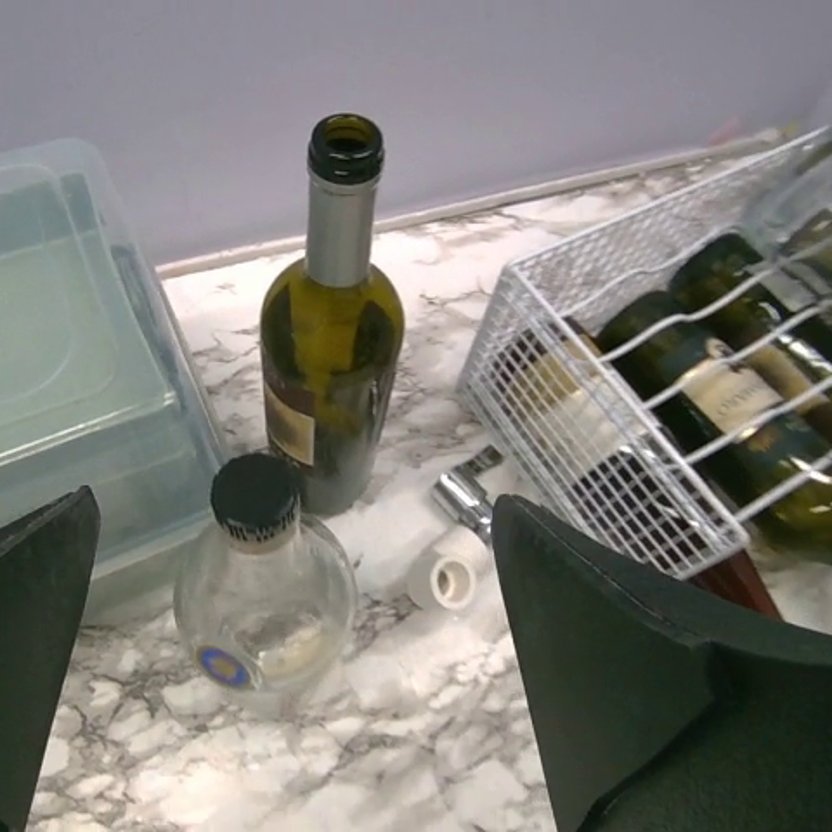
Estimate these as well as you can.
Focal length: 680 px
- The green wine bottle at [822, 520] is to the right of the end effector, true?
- yep
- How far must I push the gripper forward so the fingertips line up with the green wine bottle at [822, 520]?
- The remaining forward travel before the fingers are even with the green wine bottle at [822, 520] is 15 cm.
